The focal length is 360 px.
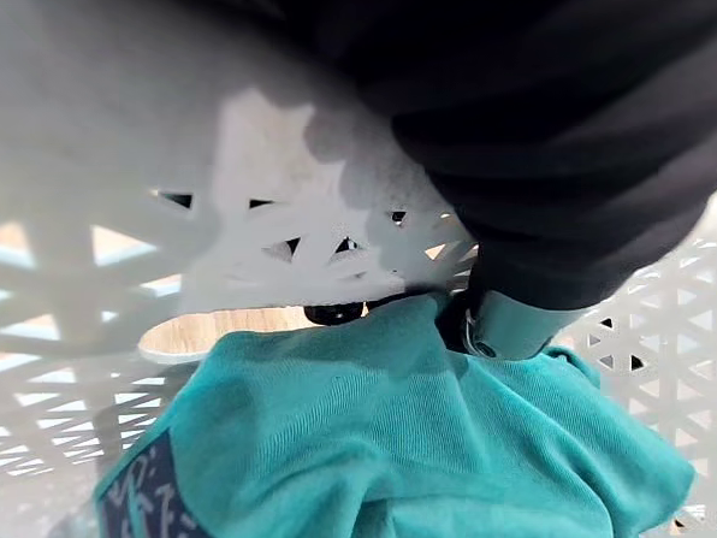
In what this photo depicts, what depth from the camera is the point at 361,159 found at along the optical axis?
0.070 metres

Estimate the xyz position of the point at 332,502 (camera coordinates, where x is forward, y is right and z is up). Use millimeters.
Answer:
(94, -7, -60)

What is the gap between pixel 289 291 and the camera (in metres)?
0.088

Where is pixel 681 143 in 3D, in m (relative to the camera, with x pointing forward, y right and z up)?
(0.056, 0.050, 0.019)

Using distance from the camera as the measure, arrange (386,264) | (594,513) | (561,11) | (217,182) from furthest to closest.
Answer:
(594,513) → (386,264) → (217,182) → (561,11)

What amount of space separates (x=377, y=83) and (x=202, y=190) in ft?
0.119

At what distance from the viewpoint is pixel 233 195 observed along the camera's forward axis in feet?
0.211

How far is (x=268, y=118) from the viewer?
6.8 centimetres

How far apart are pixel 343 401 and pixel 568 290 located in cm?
6.4

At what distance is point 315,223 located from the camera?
0.076 m

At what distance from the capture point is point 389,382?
0.343ft

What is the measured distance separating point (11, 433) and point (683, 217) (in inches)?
7.12

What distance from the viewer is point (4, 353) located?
0.078 meters

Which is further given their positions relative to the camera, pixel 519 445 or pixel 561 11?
pixel 519 445

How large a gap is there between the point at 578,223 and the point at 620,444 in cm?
9.9

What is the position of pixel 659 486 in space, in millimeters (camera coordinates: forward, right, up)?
(129, 108, -78)

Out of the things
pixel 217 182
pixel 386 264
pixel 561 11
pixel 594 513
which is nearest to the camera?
pixel 561 11

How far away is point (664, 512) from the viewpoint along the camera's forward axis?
0.133 metres

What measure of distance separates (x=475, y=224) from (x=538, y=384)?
0.080 m

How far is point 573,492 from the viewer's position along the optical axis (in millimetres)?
115

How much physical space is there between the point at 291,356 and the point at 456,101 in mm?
75

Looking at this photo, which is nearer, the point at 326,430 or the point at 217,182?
the point at 217,182

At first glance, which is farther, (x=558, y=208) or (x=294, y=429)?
(x=294, y=429)
